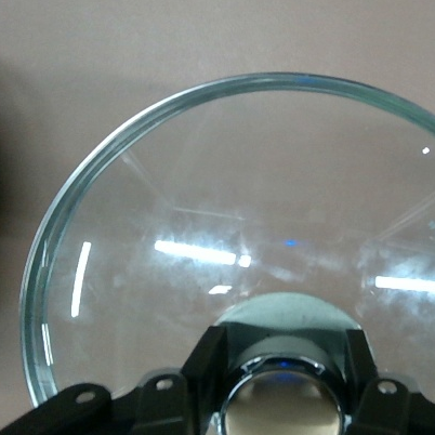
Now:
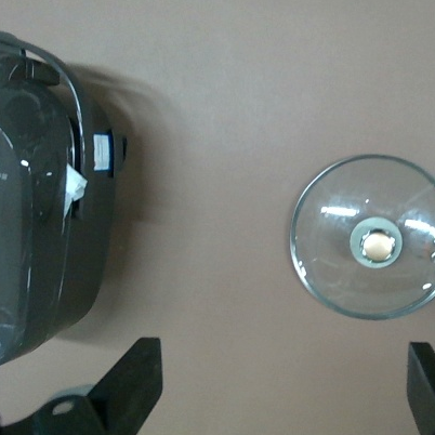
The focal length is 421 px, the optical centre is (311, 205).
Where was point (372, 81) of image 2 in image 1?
[296, 41]
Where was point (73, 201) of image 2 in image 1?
out of view
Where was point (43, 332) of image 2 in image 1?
out of view
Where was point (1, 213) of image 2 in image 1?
out of view
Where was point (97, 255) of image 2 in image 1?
out of view
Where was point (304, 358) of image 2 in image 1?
hidden
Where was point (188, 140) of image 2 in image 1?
[50, 128]
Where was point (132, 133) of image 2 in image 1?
out of view
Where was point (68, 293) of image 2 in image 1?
out of view
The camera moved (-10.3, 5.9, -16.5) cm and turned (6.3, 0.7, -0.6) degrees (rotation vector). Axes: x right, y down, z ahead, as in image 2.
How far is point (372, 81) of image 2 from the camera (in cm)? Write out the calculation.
Match in image 1: (296, 41)
Lens distortion: small
Without the rotation = (296, 41) rotated by (-6.3, -0.7, 0.6) degrees = (293, 92)
Parallax in x = 293 − 372 = -79 px
Pixels from centre = 293 − 311 = -18 px
Depth = (focal length × move right − pixels from centre × move ahead) ÷ parallax = (421 × (-10.3) − (-18) × (-16.5)) ÷ (-79) = (-4336.3 − 297) ÷ (-79) = -4633.3 ÷ (-79) = 58.6 cm
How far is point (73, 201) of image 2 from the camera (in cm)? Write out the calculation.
Match in image 1: out of view, so can't triangulate
Depth by eye ≈ 47.8 cm
